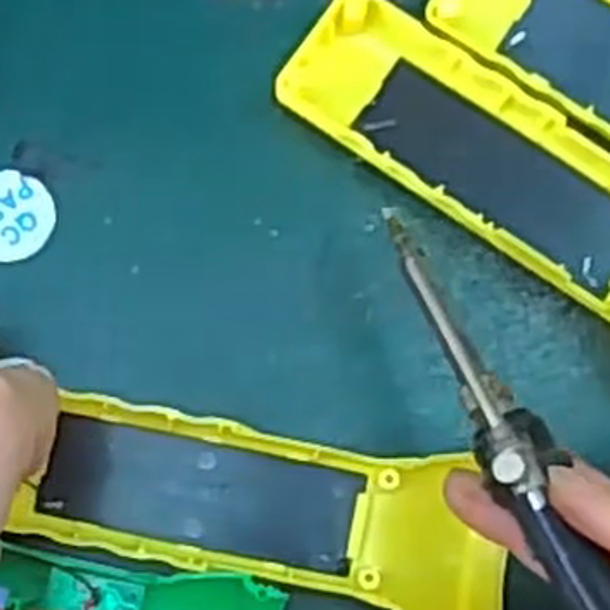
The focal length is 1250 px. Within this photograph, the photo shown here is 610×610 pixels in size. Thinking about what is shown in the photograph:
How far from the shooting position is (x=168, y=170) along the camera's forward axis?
1.267ft

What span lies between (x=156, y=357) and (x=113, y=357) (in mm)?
13

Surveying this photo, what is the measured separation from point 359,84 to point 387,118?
0.014 meters

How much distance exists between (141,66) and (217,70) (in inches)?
0.93

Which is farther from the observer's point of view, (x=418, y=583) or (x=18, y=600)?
(x=418, y=583)

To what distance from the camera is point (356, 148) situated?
15.12 inches

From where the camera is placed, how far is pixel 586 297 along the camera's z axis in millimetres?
379

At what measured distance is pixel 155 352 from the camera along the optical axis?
14.90 inches

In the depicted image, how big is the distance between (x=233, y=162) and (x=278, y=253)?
3.2 centimetres

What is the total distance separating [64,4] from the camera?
391 millimetres

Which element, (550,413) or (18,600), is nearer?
(18,600)

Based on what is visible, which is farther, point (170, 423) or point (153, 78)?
point (153, 78)

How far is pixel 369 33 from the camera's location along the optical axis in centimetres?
39.5

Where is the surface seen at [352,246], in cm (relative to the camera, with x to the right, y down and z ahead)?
(1.4, -1.8, 38.8)

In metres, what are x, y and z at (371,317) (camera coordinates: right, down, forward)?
(0.020, 0.004, 0.387)

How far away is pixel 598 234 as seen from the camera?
0.388 m

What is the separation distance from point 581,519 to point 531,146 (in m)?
0.133

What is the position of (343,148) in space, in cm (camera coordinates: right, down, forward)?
(1.2, -4.8, 39.0)

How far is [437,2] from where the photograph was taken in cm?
39.4

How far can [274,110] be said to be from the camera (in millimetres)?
392

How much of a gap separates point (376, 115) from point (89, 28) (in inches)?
3.65
